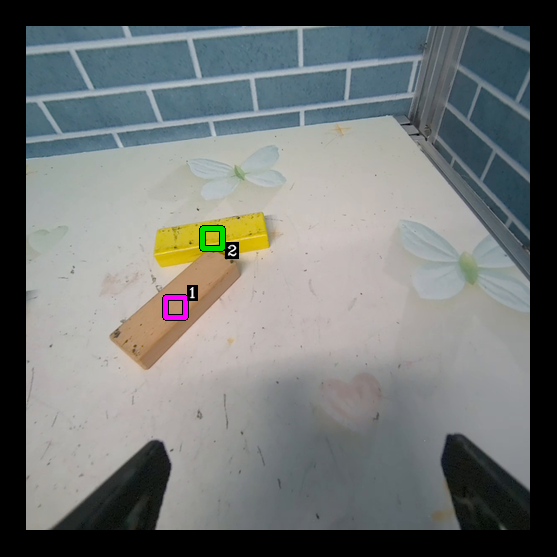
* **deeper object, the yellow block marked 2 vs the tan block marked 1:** The yellow block.
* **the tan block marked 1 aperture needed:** 3 centimeters.
